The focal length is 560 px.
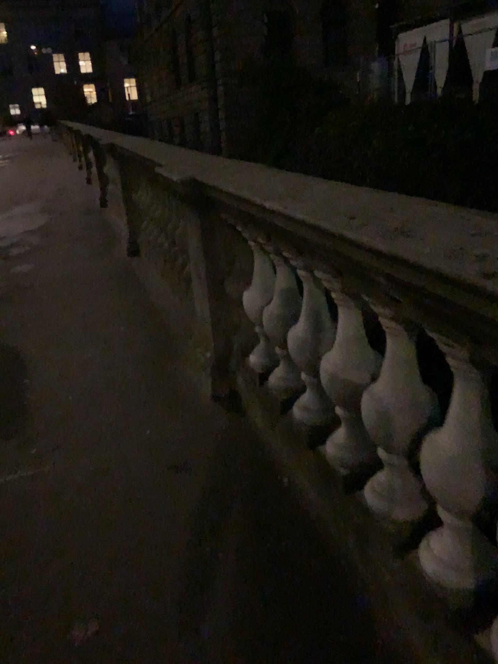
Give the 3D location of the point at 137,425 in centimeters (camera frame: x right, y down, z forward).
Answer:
(-51, 46, 256)

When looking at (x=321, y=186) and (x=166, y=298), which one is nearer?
(x=321, y=186)

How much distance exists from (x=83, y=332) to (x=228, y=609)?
2474mm

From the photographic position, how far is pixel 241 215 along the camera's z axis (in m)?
2.05

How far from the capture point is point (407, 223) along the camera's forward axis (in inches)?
44.3

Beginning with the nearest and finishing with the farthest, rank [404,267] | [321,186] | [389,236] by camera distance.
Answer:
[404,267] → [389,236] → [321,186]

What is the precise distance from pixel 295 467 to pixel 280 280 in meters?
0.69

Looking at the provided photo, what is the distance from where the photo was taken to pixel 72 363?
3.26 meters

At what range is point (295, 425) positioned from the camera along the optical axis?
6.67 ft

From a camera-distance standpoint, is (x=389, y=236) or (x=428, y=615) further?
(x=428, y=615)

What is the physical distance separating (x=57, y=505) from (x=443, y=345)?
1610 millimetres

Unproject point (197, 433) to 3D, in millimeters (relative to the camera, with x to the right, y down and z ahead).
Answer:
(-223, 478, 2445)

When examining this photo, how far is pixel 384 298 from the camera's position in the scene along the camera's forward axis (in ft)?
3.85

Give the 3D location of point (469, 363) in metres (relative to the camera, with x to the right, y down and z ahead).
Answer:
(0.41, 0.07, 1.04)

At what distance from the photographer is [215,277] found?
101 inches

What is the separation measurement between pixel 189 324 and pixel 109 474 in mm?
1554

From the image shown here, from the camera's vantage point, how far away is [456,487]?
45.5 inches

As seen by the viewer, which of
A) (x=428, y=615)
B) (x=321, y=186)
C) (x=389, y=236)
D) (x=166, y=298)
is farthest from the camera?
(x=166, y=298)

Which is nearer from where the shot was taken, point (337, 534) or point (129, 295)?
point (337, 534)

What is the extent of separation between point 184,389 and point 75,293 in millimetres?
2062

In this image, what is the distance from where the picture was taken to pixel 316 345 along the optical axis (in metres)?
1.72

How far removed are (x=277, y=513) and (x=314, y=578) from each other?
0.30 metres

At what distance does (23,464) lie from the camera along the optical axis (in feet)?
7.71
